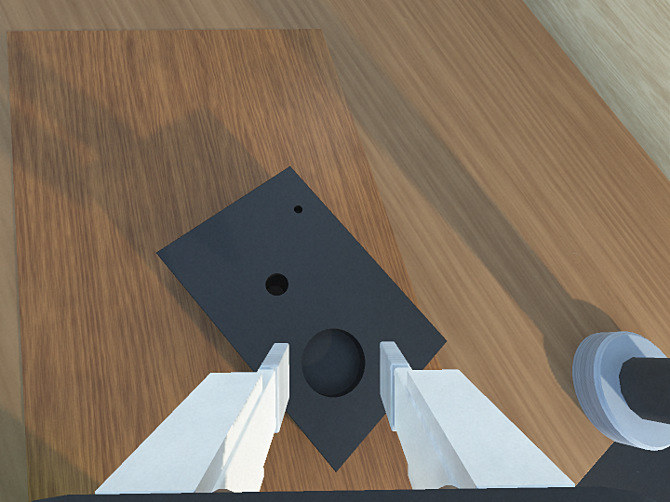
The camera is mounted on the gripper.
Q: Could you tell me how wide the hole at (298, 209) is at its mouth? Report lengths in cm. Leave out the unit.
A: 0.6
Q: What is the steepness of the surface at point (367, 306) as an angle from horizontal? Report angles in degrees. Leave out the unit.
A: 0
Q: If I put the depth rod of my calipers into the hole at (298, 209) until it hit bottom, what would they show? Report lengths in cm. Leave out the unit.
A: 0.8
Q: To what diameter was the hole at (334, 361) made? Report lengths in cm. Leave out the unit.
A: 3.9
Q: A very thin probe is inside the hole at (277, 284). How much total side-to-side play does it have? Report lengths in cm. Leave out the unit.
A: 1.4
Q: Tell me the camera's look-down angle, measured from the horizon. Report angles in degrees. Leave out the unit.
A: 68
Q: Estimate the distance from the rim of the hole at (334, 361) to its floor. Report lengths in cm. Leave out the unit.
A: 1.1
